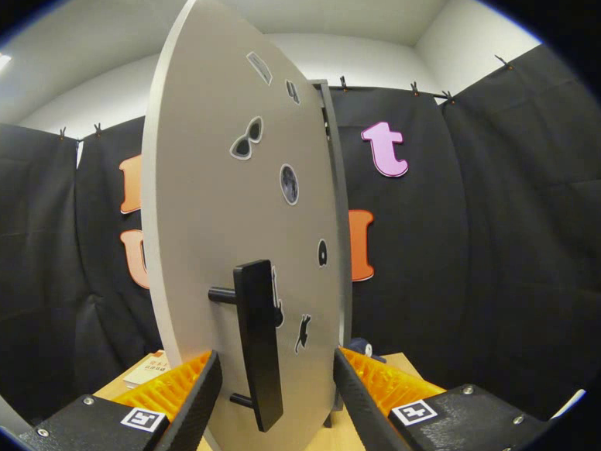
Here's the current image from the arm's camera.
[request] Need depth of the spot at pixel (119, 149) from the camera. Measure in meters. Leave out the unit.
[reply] 0.953
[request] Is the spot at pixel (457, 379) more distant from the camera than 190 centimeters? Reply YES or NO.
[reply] NO
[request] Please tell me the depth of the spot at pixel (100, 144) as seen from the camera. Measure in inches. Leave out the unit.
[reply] 38.2
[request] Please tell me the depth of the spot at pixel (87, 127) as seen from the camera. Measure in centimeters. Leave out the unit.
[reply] 102.6
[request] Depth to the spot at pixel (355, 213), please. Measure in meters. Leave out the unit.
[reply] 0.955
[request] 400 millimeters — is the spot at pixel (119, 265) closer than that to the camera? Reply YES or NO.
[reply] NO
